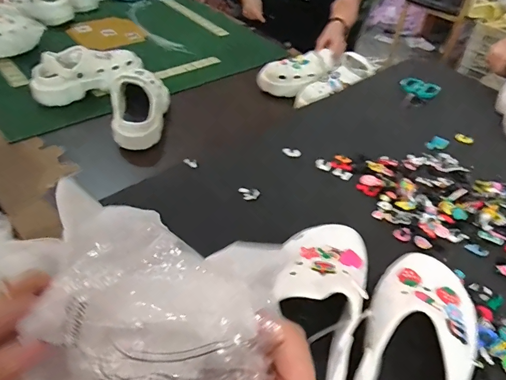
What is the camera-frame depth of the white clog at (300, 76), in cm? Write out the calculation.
Opposite edges: (257, 85), (334, 63)
Physical size across the view ≈ 22.2 cm
Apparent size = √((334 - 257)² + (85 - 63)²) = 80 px
Focal length ≈ 400 px
Depth = focal length · physical size / apparent size = 400 · 22.2 / 80 = 111.0 cm
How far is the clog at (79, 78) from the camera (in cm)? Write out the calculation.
Opposite edges: (29, 84), (142, 61)
Physical size across the view ≈ 29.0 cm
Apparent size = √((142 - 29)² + (84 - 61)²) = 115 px
Depth = focal length · physical size / apparent size = 400 · 29.0 / 115 = 100.9 cm
